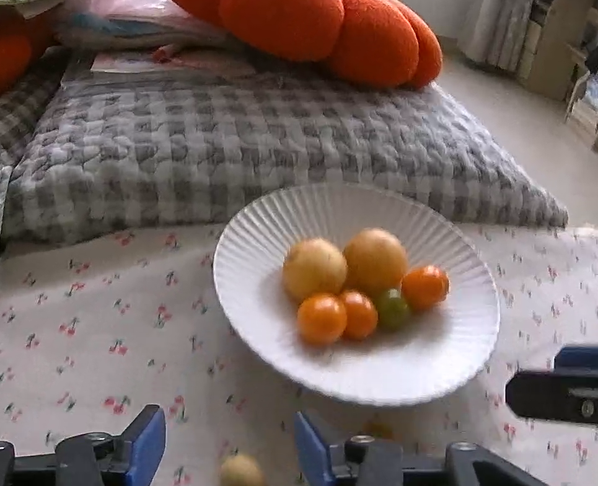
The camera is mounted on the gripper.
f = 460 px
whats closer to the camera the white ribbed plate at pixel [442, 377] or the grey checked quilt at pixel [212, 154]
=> white ribbed plate
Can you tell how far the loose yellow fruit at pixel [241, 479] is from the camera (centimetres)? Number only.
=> 22.7
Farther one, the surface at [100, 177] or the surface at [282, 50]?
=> surface at [282, 50]
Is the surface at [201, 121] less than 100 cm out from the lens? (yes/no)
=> yes
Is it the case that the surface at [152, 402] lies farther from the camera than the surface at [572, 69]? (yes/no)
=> no
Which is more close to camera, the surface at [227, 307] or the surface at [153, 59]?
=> surface at [227, 307]
